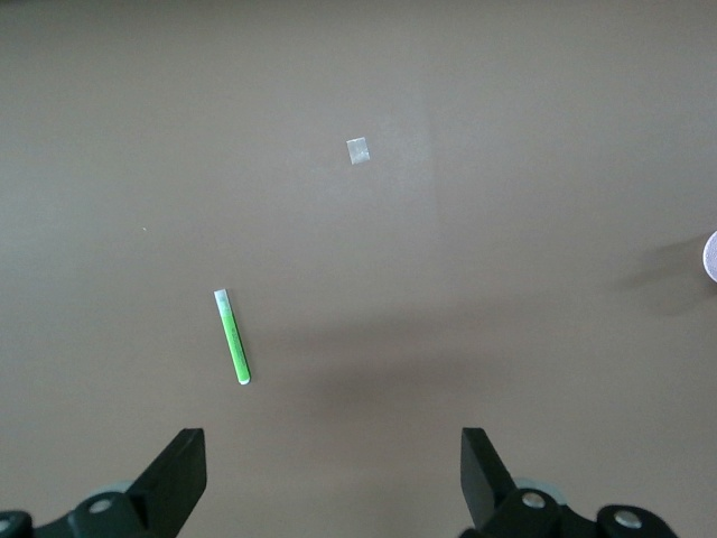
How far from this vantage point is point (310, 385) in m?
0.591

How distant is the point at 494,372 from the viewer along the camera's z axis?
57.7 cm

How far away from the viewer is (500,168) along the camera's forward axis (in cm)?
54.8

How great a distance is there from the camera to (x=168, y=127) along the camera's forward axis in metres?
0.562

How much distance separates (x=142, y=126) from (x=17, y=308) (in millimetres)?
312

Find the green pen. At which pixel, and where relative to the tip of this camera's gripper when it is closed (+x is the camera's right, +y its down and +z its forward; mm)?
[234, 341], offset (-160, 28, 418)

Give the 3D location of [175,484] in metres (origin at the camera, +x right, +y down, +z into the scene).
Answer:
(-0.055, 0.062, 0.126)

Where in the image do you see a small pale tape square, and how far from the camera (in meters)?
[360,149], 0.554 meters

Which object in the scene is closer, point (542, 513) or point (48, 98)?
point (542, 513)

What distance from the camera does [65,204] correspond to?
0.580 meters

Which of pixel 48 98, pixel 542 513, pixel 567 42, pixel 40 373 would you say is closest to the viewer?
pixel 542 513

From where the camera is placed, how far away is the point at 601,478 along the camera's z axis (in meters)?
0.585

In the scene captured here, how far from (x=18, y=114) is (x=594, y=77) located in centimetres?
74.2

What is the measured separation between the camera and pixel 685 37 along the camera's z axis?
52.0 cm

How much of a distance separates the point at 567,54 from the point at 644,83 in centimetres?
10.1

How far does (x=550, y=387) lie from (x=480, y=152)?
0.321 metres

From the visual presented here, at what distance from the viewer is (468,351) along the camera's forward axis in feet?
1.887

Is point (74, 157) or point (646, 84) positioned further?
point (74, 157)

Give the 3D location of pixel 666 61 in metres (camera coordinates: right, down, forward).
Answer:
(0.370, -0.259, 0.524)
